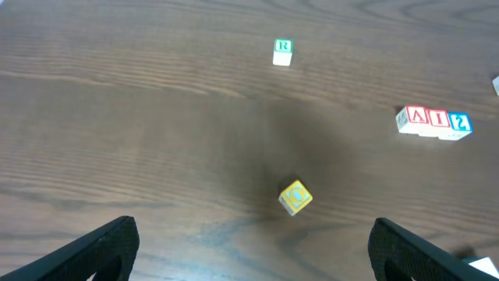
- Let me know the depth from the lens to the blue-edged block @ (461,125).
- Approximately 36 cm
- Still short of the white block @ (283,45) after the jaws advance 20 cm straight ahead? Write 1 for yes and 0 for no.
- 1
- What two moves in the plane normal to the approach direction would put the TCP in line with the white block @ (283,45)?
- 5 cm to the right; 3 cm up
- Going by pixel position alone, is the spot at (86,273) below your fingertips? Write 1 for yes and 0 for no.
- 1
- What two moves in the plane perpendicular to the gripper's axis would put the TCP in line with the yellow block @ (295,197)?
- 5 cm to the right; 13 cm down
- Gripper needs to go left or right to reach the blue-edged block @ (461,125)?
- Right
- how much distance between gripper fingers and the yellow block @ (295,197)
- Approximately 23 cm
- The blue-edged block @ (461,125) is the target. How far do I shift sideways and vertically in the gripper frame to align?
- 30 cm to the right; 7 cm down
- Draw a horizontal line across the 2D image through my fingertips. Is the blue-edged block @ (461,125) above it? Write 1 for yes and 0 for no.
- 1
